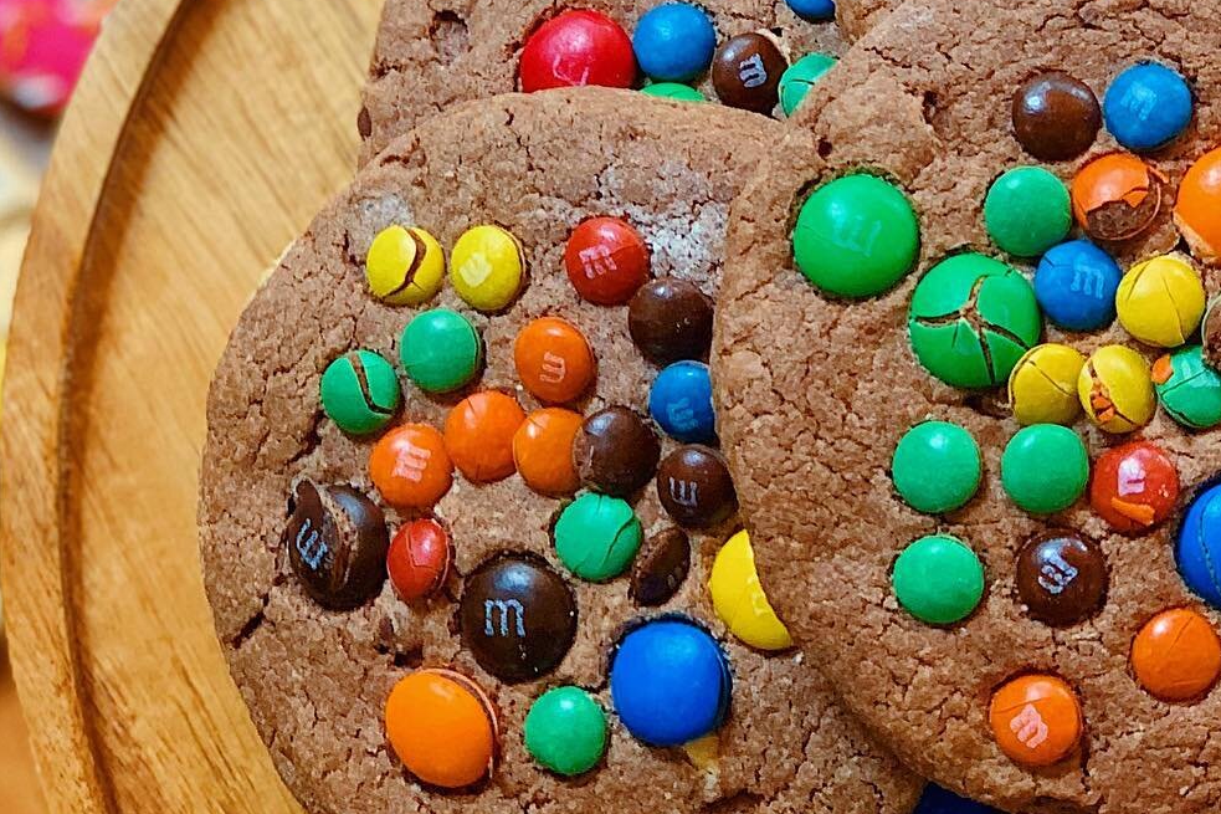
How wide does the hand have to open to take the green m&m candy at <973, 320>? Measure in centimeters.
Approx. 1.3 cm.
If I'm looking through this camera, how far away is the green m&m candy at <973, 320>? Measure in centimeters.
Approx. 29.5 cm.
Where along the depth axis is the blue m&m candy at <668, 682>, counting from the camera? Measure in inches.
Approx. 12.1 in.
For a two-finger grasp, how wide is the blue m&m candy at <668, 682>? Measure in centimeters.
Approx. 1.3 cm.
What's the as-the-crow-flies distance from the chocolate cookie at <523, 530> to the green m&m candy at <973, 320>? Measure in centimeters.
Approx. 5.3 cm.
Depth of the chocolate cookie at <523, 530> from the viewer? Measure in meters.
Approx. 0.315 m.
